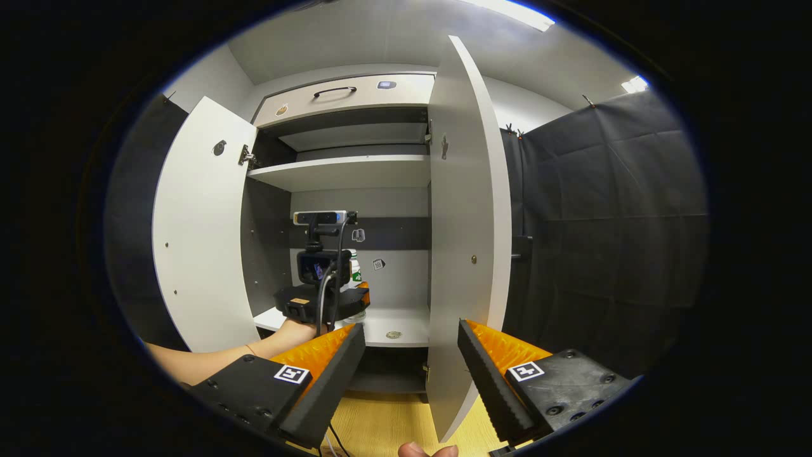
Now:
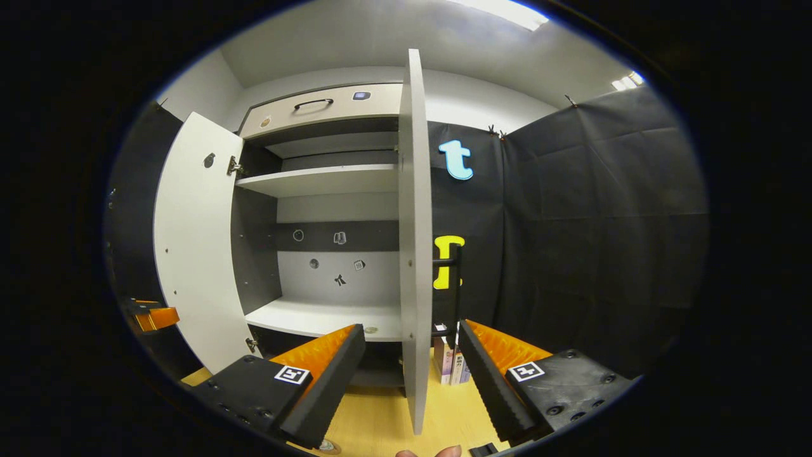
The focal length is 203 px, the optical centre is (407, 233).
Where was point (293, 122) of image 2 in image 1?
[313, 109]
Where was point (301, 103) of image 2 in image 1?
[321, 91]
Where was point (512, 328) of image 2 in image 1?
[528, 331]
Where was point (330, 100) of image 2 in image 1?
[353, 88]
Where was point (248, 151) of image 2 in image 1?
[262, 141]
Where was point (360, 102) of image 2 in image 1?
[385, 91]
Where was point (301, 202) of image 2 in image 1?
[316, 197]
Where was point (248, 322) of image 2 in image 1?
[257, 325]
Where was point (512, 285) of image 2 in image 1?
[531, 287]
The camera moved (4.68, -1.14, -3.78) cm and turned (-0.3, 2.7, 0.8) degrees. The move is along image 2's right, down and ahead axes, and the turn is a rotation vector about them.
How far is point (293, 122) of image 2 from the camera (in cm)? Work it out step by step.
In image 1: (313, 109)
Lens distortion: too large to triangulate
Depth ≈ 40.3 cm
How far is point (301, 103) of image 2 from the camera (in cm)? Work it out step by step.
In image 1: (321, 91)
Lens distortion: too large to triangulate
Depth ≈ 39.3 cm
